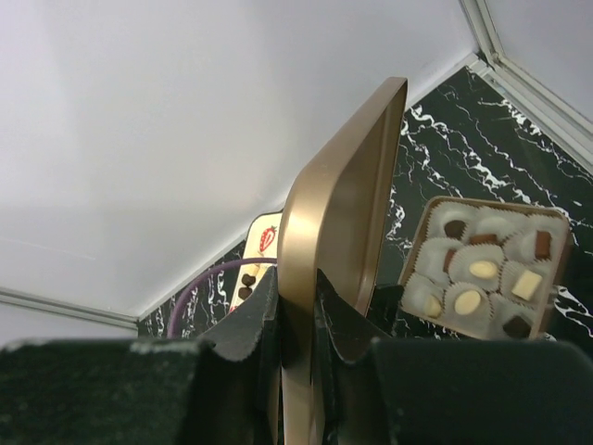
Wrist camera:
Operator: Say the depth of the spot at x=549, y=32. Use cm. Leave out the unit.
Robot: 47
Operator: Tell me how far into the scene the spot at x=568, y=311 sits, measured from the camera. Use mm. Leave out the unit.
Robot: 445
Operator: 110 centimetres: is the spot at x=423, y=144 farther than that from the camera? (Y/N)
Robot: N.
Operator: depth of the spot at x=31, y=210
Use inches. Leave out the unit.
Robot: 30
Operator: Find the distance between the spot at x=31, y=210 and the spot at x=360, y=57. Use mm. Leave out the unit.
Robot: 733
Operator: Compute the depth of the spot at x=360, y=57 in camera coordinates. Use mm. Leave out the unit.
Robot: 669
